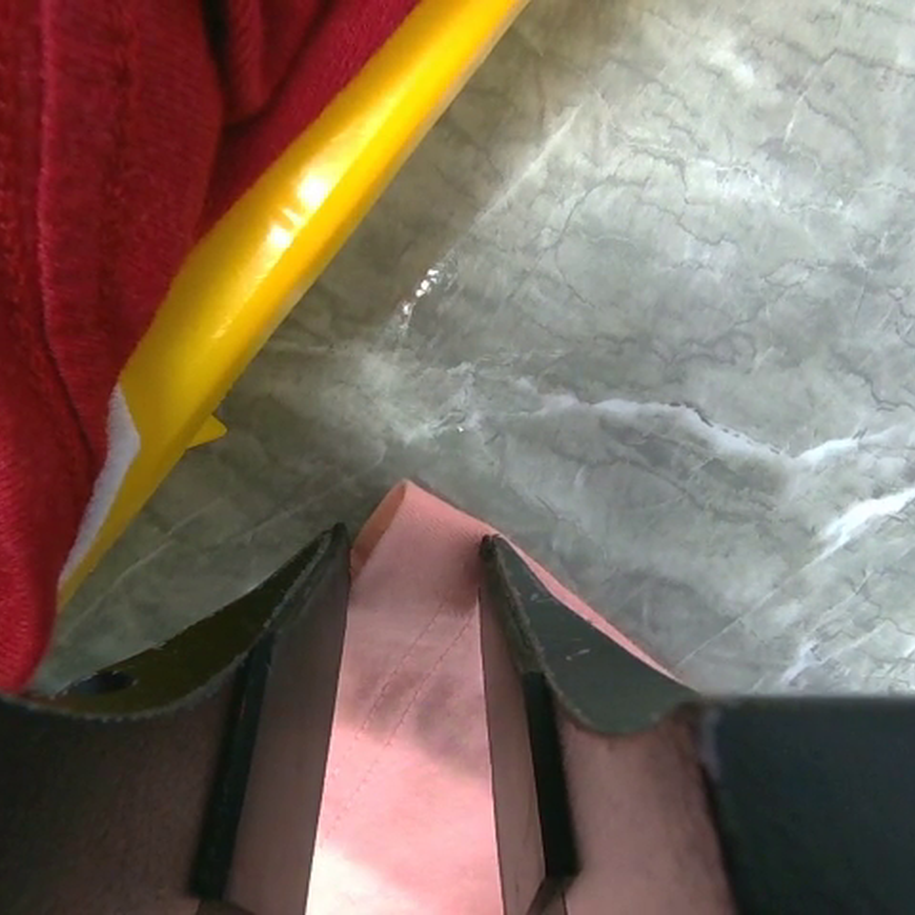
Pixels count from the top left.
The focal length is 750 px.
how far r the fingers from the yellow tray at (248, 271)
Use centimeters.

Around 7.9 cm

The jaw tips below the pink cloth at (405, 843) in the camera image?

No

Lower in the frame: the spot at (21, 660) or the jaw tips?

The spot at (21, 660)

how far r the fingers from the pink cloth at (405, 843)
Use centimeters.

Around 6.8 cm

